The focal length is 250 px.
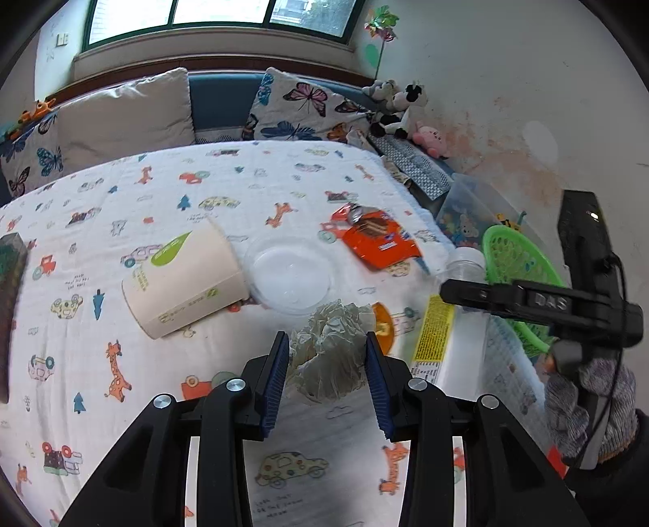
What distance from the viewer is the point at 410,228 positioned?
1.162 feet

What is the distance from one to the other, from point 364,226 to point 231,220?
15.5 cm

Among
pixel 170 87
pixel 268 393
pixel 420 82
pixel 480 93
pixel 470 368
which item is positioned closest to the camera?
pixel 268 393

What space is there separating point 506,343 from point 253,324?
31.7cm

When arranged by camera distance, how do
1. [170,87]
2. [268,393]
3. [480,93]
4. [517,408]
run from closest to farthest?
[268,393] → [517,408] → [170,87] → [480,93]

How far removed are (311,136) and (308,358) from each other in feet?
3.485

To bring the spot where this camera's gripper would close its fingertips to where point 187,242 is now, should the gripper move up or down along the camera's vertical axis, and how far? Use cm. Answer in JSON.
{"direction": "up", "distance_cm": 5.7}

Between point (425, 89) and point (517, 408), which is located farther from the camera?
point (425, 89)

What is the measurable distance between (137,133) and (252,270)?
887 mm

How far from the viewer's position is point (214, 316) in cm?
19.3

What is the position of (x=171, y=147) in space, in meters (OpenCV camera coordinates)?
(-0.572, -0.484, 0.721)

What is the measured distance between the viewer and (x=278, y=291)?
0.226 metres

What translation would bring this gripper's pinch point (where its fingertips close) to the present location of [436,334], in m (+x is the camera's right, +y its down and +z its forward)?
(0.088, 0.011, 0.047)

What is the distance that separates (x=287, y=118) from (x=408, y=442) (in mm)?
1113

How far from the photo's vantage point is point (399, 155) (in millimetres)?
1073

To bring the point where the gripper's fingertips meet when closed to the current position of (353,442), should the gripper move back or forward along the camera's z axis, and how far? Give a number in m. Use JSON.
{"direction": "forward", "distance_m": 0.028}

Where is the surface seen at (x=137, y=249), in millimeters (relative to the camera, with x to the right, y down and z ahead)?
(-194, -28, 207)

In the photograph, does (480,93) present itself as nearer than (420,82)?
Yes

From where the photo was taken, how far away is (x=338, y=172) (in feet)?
1.328

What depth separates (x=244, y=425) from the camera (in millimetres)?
62

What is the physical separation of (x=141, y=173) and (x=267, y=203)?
215 mm

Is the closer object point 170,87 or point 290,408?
point 290,408

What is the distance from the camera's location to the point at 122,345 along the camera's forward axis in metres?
0.150

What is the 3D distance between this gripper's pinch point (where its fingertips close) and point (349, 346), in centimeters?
1.6

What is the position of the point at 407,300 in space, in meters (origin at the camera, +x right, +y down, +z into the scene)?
(0.091, 0.027, 0.262)

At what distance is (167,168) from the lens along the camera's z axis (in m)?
0.300

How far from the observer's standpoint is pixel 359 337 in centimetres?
12.5
